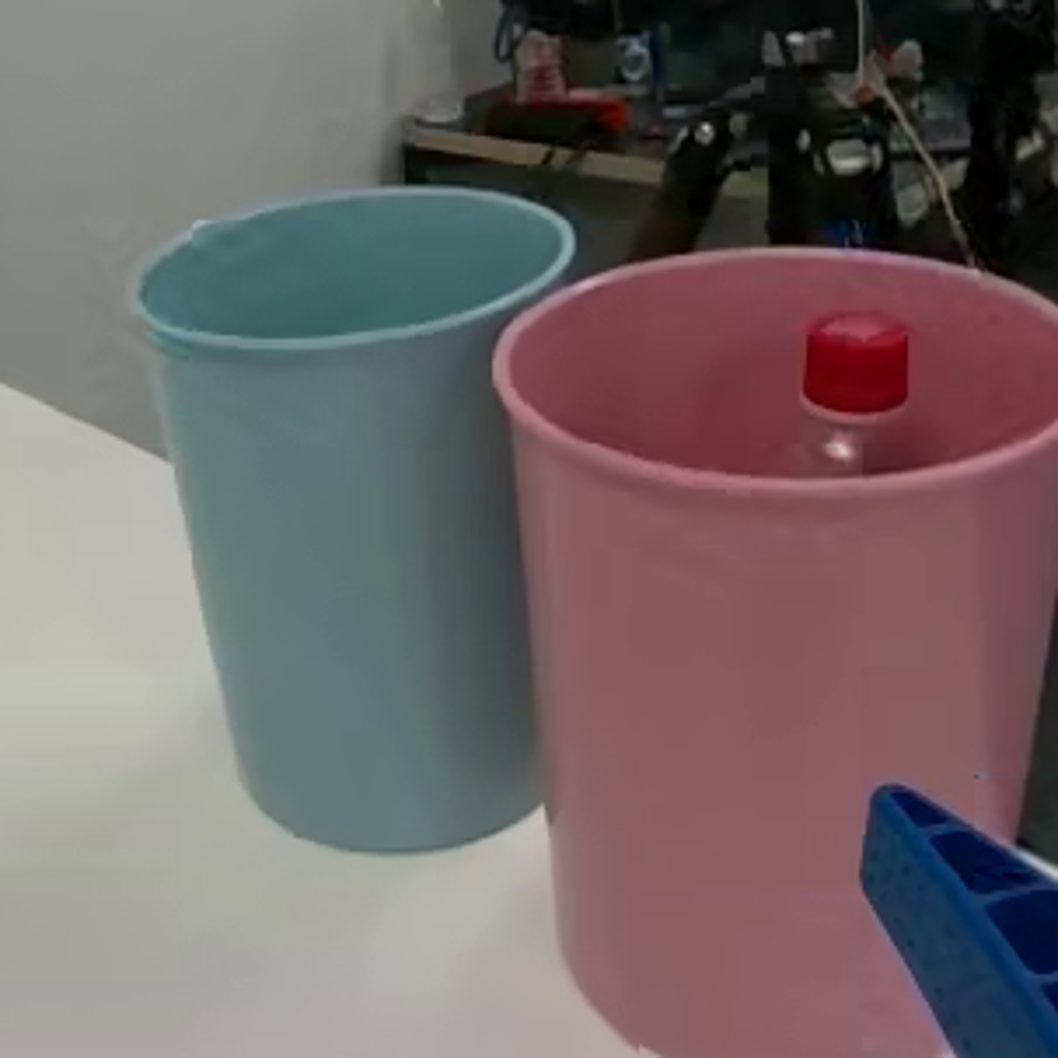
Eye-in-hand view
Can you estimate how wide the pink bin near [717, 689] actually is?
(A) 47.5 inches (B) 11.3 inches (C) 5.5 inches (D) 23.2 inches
C
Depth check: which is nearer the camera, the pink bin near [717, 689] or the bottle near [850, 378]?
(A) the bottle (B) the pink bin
B
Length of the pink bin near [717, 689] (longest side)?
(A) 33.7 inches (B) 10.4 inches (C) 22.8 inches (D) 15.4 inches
B
